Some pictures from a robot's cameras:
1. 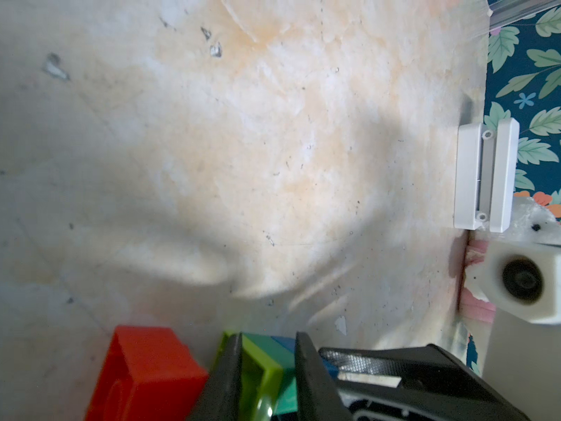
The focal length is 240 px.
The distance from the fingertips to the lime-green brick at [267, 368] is 10 mm.
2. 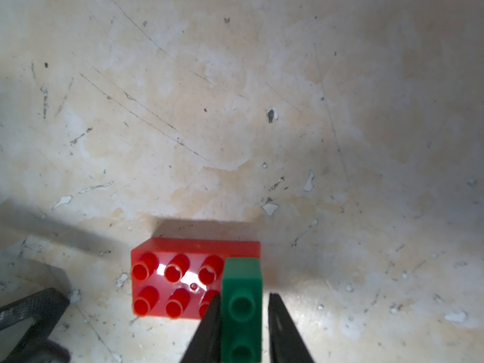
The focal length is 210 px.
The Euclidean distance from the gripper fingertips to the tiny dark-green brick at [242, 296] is 28 mm.
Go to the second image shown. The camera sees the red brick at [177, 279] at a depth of 98 mm.
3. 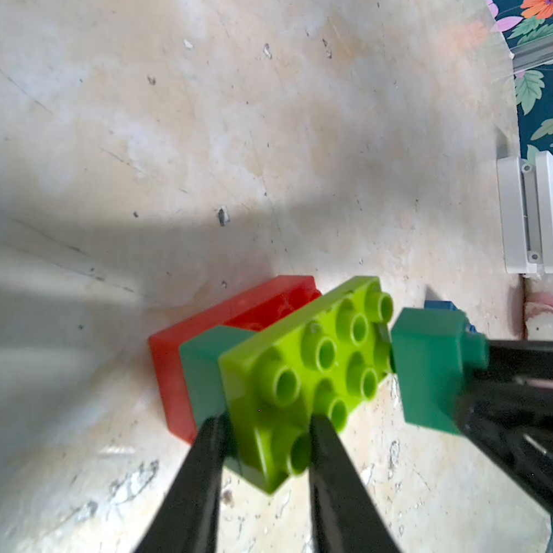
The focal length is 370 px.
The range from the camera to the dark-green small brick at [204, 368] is 93 mm.
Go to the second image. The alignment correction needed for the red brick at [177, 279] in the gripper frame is 29 mm left and 8 mm up.
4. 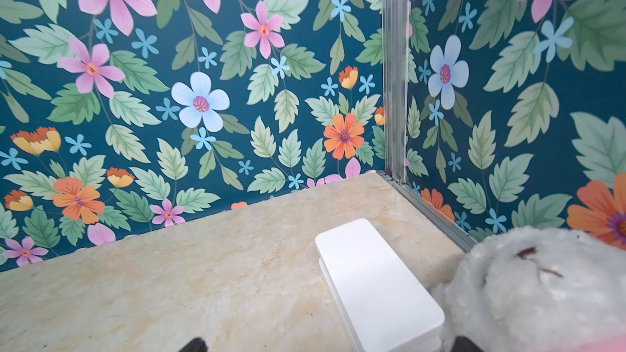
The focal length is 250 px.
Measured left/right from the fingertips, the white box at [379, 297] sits 47 mm right.
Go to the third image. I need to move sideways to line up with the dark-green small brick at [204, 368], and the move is 17 mm left.
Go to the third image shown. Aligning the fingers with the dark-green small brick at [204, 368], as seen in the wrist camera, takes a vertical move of 16 mm up.
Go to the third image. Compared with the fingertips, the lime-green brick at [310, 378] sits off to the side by 10 mm right.
